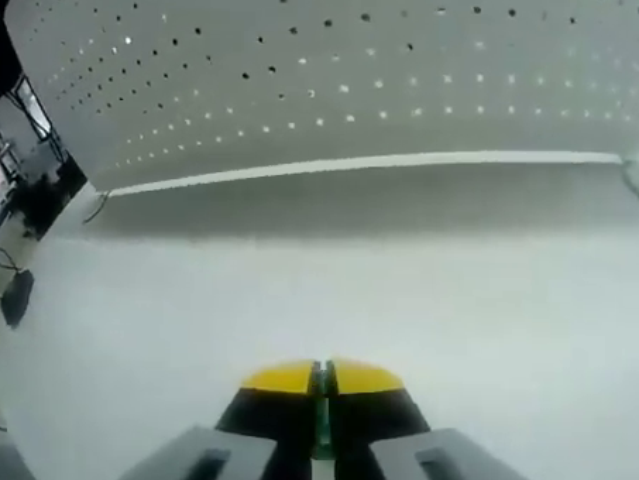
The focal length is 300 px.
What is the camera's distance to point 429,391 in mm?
126

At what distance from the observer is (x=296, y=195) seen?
9.89 inches

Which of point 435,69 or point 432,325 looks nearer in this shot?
point 432,325

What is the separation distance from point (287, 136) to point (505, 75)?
18.5 centimetres

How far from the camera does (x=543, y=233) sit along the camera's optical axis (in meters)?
0.160

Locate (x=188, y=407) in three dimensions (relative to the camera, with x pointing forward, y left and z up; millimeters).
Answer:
(148, 79, -103)

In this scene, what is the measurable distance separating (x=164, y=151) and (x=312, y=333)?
252mm

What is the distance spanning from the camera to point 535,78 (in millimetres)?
150

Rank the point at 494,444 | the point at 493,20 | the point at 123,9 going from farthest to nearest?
the point at 123,9
the point at 493,20
the point at 494,444

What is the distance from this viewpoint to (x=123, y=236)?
29.2 centimetres

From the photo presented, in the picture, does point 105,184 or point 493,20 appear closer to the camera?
point 493,20

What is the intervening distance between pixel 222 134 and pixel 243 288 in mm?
147

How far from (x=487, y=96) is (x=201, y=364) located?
0.885 ft

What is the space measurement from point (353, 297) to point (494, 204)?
0.122m

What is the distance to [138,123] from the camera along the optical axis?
0.258 metres

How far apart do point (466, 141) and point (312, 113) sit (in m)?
0.126

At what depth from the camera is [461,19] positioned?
137 mm

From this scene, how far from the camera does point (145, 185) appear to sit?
1.122 feet

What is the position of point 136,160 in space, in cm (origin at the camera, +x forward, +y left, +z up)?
(30.5, 22.5, 9.4)

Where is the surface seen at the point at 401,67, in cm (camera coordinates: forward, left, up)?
(17.6, -5.7, 11.9)

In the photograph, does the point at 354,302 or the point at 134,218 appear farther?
the point at 134,218

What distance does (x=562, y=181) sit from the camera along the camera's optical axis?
7.10 inches

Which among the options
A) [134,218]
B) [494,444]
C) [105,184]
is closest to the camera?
[494,444]
